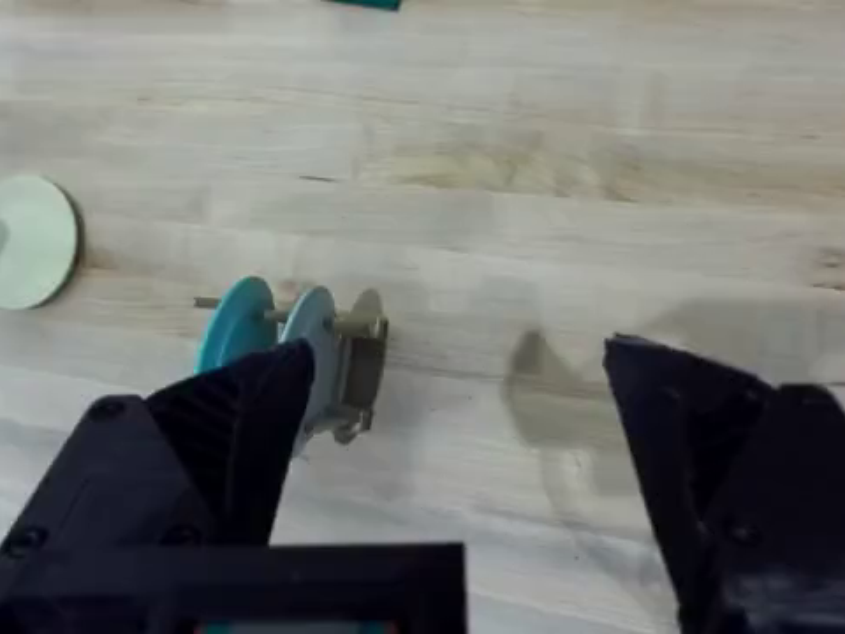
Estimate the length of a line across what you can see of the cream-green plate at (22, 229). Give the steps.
Real span ~ 11.6 cm
Edges: (23, 175), (23, 307)
Apparent span = 307 - 175 = 132 px
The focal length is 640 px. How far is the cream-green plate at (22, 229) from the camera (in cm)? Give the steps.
Distance = focal length * real span / apparent span = 640 * 11.6 / 132 = 56.2 cm
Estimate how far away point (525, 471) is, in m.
0.443
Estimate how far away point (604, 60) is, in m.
0.448
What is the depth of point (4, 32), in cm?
58.0
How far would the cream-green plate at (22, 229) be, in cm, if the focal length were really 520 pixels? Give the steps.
Distance = focal length * real span / apparent span = 520 * 11.6 / 132 = 45.7 cm
